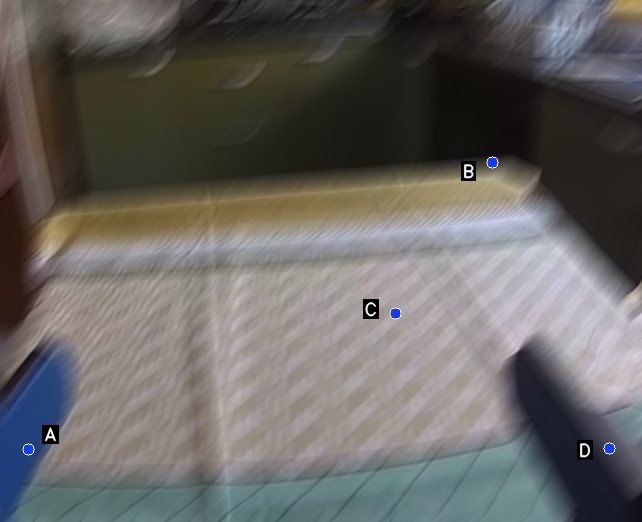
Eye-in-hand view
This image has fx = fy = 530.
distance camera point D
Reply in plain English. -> 0.074 metres from the camera.
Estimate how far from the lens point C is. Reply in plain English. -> I'd estimate 0.491 metres.
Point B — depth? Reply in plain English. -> Looks like 1.495 metres.
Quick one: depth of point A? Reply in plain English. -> The depth is 0.088 metres.
